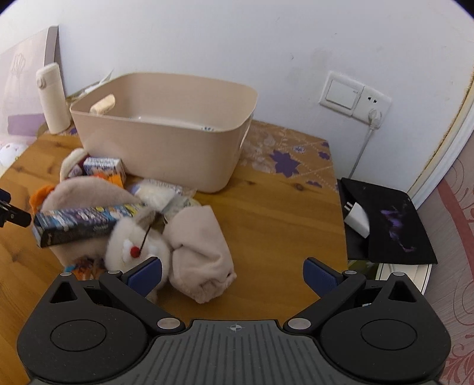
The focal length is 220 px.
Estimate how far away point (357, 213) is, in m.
0.40
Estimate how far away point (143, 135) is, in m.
0.24
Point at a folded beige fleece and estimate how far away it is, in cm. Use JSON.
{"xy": [201, 252], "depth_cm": 19.0}
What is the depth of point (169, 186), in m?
0.28
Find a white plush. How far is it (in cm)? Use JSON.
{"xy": [131, 243], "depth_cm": 18.0}
